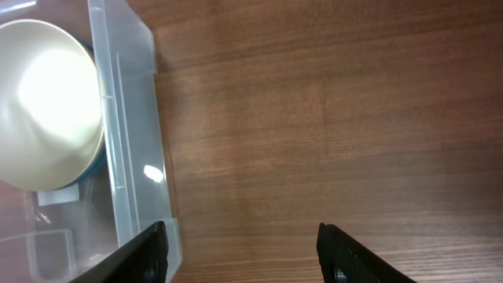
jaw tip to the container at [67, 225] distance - 39.4 cm.
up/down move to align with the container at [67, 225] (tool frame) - 19.6 cm down.
